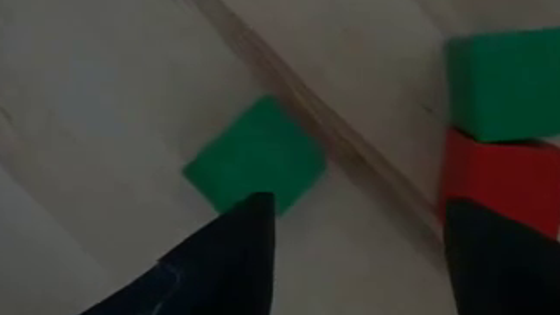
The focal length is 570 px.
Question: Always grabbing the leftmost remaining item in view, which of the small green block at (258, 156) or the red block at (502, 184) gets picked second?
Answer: The red block.

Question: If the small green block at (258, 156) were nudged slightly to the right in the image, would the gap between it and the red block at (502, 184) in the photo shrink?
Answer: Yes.

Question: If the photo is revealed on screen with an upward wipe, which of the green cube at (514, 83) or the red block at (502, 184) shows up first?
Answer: The red block.

